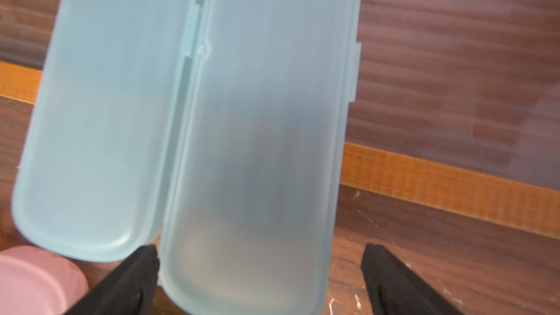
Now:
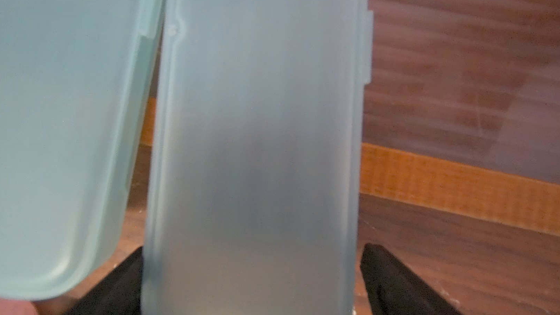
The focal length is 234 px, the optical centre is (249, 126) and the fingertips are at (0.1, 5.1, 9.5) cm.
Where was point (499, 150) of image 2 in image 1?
[497, 158]
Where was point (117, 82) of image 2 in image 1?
[166, 92]
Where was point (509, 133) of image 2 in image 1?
[506, 142]
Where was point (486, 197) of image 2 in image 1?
[477, 197]
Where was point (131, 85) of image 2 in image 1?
[176, 95]
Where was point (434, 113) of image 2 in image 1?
[439, 123]
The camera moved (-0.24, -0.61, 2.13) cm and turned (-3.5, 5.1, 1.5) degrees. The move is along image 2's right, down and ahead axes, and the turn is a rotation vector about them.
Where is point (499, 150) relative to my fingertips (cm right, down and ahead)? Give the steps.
In image 1: (497, 158)
Lens distortion: small
Corrected for the turn = (497, 158) rotated by (3.5, -5.1, -1.5) degrees = (456, 136)
Disparity in x = 456 - 499 = -43 px
Pixels from centre = 456 - 249 = 207 px
Depth = (focal length * move right - pixels from centre * move ahead) / disparity = (234 * (-0.24) - 207 * 2.13) / (-43) = (-56.16 - 440.91) / (-43) = -497.07 / (-43) = 11.6 cm
Right of the camera = (x - centre x) * depth / focal length = (499 - 249) * 11.6 / 234 = 12.4 cm
Down from the camera = (y - centre y) * depth / focal length = (150 - 126) * 11.6 / 234 = 1.2 cm
From the fingertips = (right, down, depth) - fingertips = (12.4, 1.2, 11.6) - (0.1, 5.1, 9.5) = (12.3, -3.9, 2.1) cm
Between the fingers? no
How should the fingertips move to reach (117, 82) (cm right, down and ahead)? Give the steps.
In image 1: (166, 92)
Lens distortion: small, but non-square pixels can throw off triangulation
Depth ≈ 8.9 cm
Right of the camera = (x - centre x) * depth / focal length = (117 - 249) * 8.9 / 234 = -5.0 cm
Down from the camera = (y - centre y) * depth / focal length = (82 - 126) * 8.9 / 234 = -1.7 cm
From the fingertips = (right, down, depth) - fingertips = (-5.0, -1.7, 8.9) - (0.1, 5.1, 9.5) = (-5.1, -6.8, -0.6) cm
Between the fingers? no
